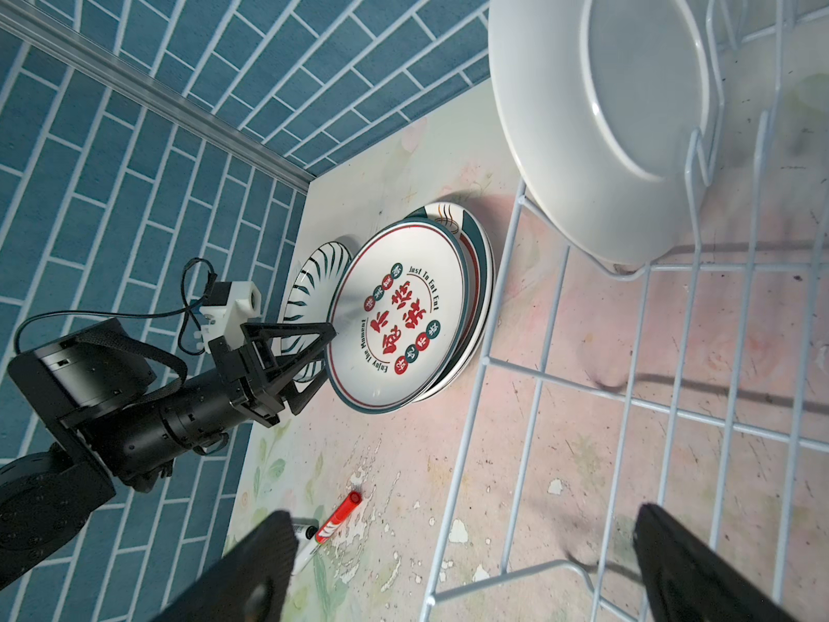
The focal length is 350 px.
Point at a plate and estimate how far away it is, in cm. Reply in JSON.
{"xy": [397, 307], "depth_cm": 39.9}
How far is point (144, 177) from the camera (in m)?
0.56
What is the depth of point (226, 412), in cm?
30.7
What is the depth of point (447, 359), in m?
0.31
